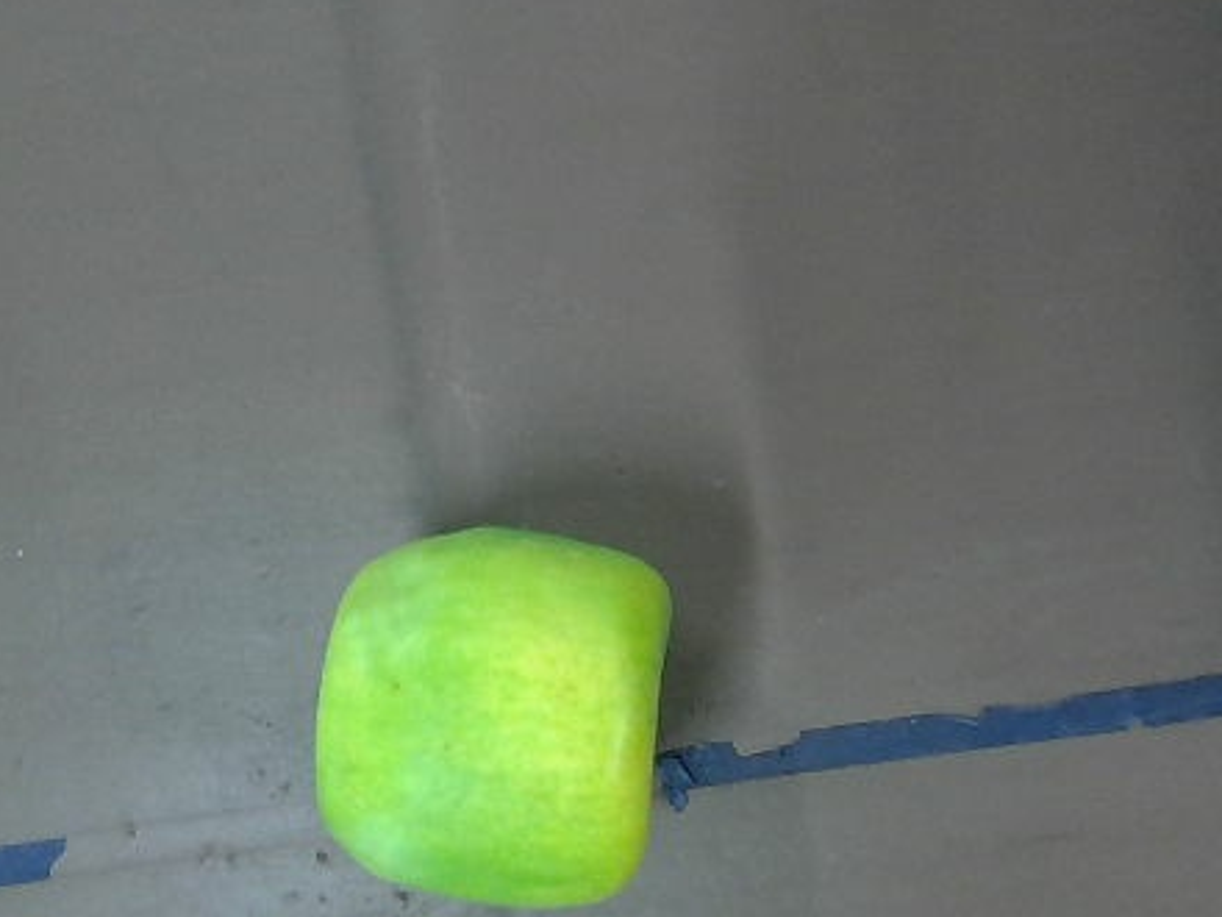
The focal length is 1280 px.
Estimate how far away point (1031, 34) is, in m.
0.278
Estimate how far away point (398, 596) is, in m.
0.242
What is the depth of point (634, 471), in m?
0.297
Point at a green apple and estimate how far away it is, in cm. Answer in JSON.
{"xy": [492, 673], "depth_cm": 23.4}
